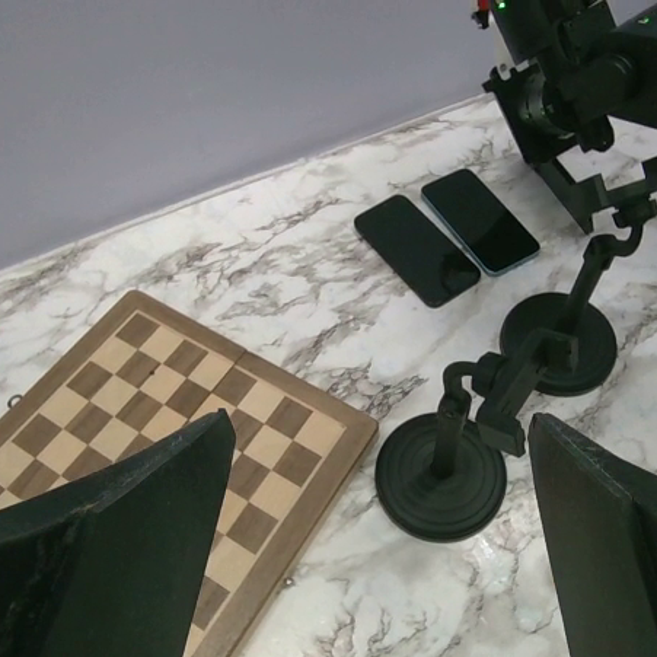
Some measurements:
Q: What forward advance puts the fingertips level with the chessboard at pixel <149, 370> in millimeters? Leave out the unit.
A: 239
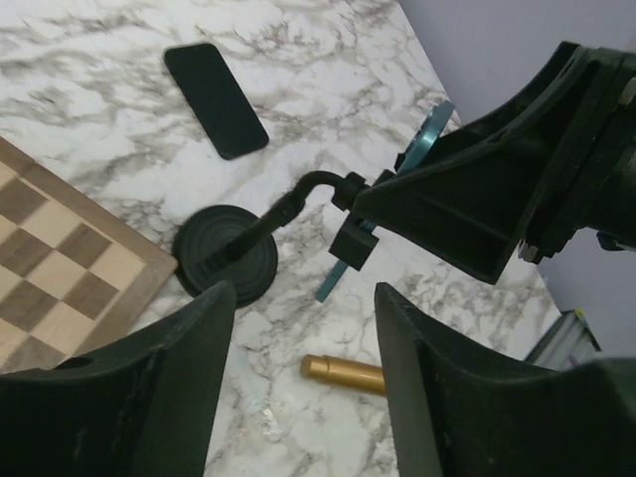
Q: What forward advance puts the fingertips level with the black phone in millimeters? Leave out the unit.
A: 335
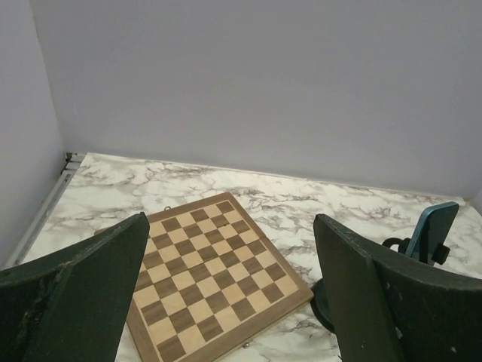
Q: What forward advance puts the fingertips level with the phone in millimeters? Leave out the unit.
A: 106
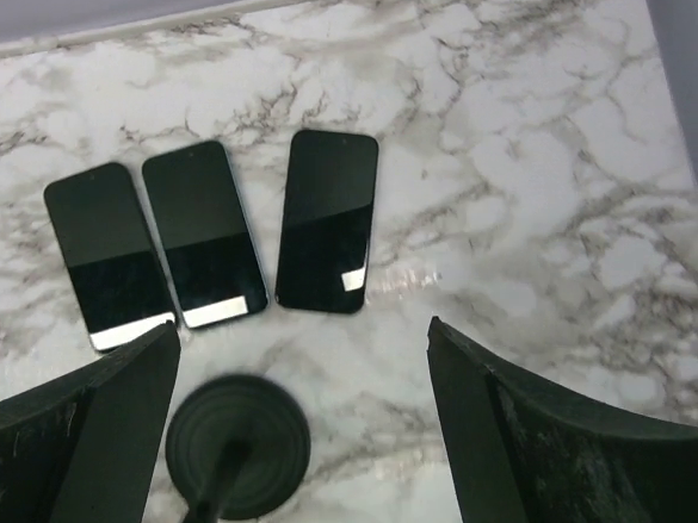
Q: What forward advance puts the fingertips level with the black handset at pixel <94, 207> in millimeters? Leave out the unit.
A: 201
